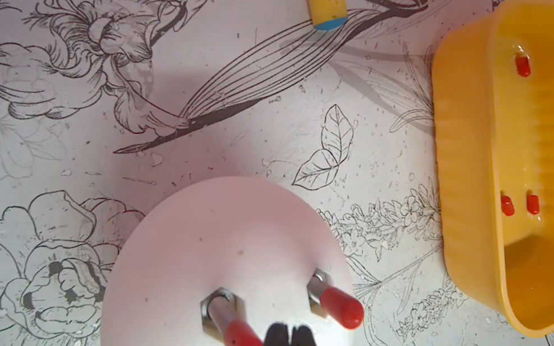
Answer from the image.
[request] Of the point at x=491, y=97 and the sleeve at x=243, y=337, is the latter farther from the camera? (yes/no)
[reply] No
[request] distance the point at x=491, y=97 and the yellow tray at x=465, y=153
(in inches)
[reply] 1.8
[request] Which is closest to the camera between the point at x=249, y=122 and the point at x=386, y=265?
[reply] point at x=249, y=122
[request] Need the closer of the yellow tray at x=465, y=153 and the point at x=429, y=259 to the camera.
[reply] yellow tray at x=465, y=153
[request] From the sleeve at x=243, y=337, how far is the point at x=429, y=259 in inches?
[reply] 10.1
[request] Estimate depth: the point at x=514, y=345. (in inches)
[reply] 15.2
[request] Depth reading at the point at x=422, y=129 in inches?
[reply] 12.5
